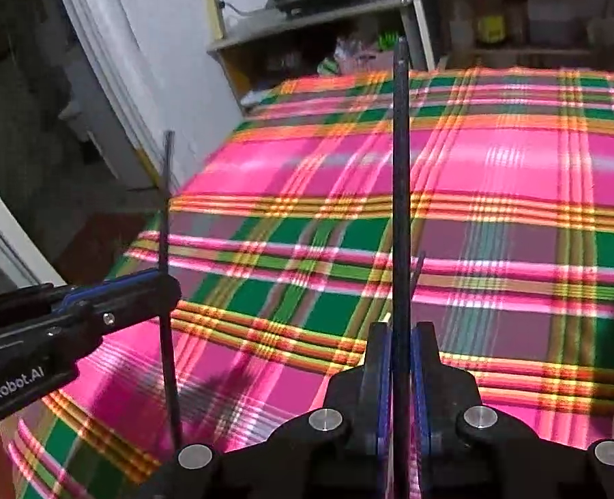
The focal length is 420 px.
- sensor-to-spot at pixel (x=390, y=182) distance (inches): 14.8
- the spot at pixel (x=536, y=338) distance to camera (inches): 8.8
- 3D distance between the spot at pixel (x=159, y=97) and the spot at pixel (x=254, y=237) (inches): 42.4
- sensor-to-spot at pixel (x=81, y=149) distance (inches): 109.4
